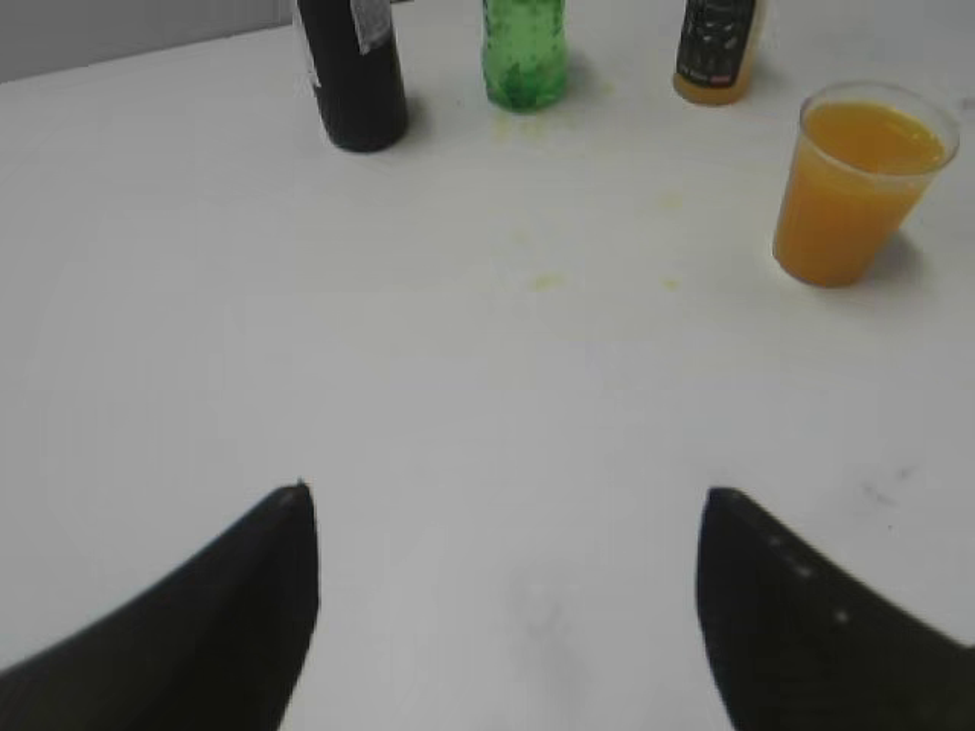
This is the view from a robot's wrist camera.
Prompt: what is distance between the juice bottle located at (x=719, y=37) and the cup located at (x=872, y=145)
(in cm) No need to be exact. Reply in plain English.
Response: From the juice bottle located at (x=719, y=37) to the cup located at (x=872, y=145) it is 17 cm.

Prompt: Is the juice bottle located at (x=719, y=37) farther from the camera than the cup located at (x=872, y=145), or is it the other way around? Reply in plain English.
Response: Given the juice bottle located at (x=719, y=37) and the cup located at (x=872, y=145), the farther one from the lens is the juice bottle.

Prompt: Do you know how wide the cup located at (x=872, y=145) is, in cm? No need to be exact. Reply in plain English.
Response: The breadth of the cup located at (x=872, y=145) is about 7 cm.

